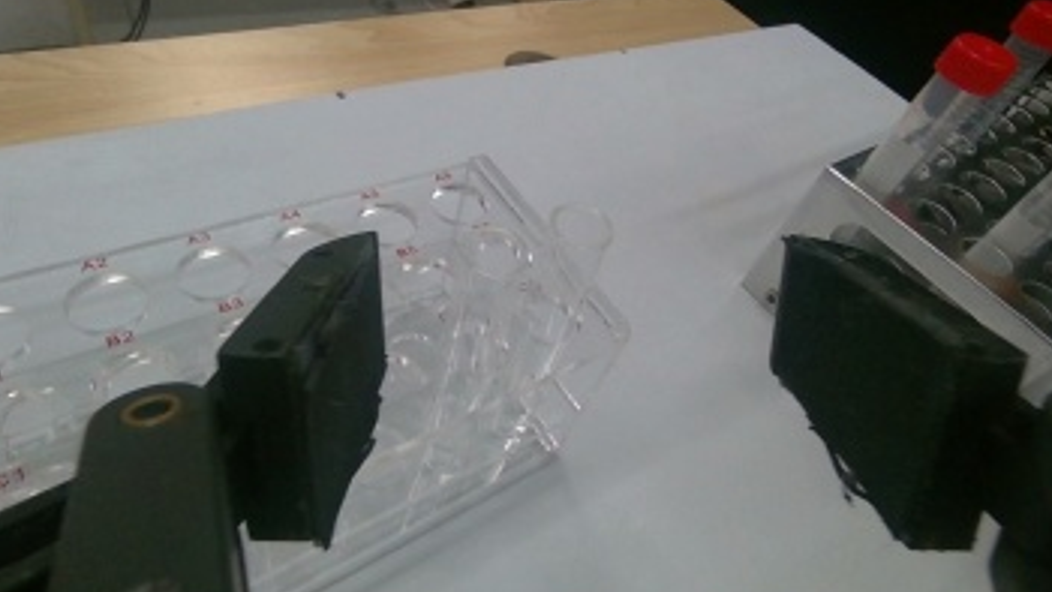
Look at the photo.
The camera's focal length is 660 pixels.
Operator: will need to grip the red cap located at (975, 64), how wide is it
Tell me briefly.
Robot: About 20 mm, judging by the image.
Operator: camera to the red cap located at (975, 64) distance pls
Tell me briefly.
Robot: The red cap located at (975, 64) sits about 209 mm away.
